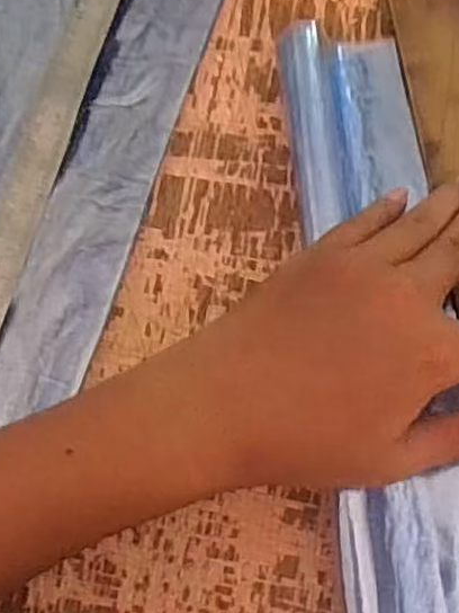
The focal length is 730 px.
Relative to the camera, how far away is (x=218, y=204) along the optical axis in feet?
1.27

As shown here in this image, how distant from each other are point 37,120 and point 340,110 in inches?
6.24

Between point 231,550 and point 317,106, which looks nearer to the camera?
point 231,550

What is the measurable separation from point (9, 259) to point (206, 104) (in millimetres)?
133

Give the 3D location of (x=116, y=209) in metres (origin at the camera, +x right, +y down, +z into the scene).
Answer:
(-0.057, -0.049, 0.385)

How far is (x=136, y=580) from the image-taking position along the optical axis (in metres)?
0.33

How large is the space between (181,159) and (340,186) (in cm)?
9.0

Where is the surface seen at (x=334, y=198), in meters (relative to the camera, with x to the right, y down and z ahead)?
(0.051, -0.051, 0.354)

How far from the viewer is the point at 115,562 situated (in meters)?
0.33

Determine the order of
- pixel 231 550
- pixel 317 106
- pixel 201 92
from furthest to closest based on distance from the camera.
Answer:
pixel 201 92, pixel 317 106, pixel 231 550

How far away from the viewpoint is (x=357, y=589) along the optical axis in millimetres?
297

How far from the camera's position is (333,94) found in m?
0.37

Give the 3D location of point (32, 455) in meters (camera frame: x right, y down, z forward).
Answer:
(-0.072, 0.055, 0.267)

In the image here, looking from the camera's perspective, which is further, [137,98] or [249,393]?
[137,98]

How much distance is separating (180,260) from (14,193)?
0.301 ft

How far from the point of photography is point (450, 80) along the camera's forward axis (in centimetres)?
38.1

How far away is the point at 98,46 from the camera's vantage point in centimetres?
41.2

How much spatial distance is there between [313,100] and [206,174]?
2.61 inches

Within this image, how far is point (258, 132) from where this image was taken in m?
0.40

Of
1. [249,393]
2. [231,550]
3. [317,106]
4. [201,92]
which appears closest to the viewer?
[249,393]

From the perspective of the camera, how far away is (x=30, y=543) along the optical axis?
0.857 feet

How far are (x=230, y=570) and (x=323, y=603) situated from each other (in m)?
0.04
